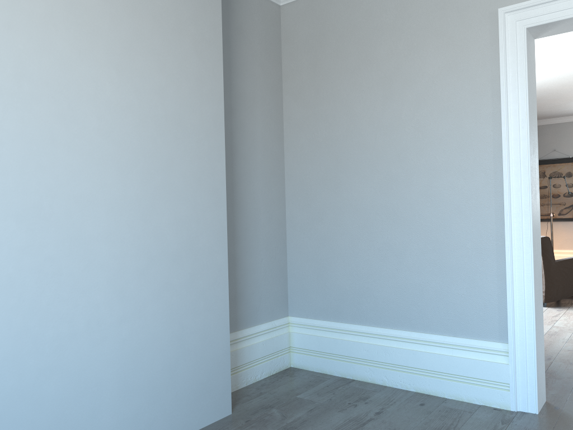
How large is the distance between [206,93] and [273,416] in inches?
70.4

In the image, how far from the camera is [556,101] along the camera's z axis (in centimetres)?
760

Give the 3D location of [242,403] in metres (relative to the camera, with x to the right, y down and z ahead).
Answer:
(-0.26, 1.12, 2.90)

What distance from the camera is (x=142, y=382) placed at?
2.29 meters

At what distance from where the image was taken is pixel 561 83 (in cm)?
649

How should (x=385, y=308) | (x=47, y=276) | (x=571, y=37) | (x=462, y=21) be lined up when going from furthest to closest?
1. (x=571, y=37)
2. (x=385, y=308)
3. (x=462, y=21)
4. (x=47, y=276)

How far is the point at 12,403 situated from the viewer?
6.02 feet

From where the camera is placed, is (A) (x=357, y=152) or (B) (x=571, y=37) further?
(B) (x=571, y=37)

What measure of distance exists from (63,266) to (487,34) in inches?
98.5

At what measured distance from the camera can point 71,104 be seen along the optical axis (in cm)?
205

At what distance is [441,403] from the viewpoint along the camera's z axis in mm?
2833

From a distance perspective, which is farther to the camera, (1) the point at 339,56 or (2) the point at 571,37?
(2) the point at 571,37

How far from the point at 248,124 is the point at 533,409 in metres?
2.39

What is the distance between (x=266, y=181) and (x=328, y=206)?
1.56 ft

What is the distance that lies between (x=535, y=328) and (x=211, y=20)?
242 centimetres

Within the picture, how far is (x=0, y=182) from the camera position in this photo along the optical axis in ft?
5.99

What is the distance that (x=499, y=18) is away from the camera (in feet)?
8.93

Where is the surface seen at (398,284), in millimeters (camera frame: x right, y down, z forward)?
(706, 461, 3137)

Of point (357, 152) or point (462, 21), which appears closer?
point (462, 21)

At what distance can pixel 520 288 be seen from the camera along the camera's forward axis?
2.69 meters

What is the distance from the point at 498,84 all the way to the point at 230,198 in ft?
5.63

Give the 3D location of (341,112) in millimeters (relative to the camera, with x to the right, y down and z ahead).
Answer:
(371, -673, 3379)

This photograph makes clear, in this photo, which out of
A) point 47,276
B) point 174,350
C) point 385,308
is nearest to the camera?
point 47,276
